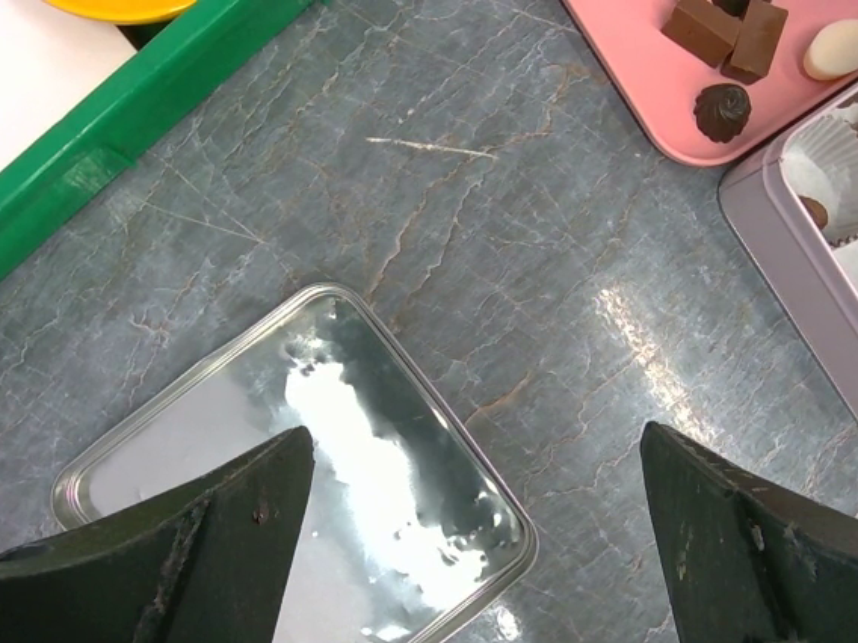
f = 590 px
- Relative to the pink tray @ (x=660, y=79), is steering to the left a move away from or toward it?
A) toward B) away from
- B
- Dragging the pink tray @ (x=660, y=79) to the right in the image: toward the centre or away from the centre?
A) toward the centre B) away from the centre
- B
